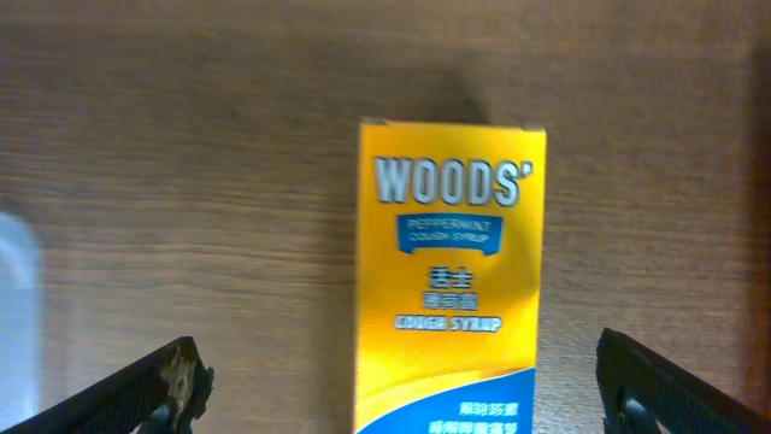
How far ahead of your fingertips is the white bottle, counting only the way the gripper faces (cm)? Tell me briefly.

About 6.4 centimeters along the axis.

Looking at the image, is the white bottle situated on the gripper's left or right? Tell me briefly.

Left for the white bottle.

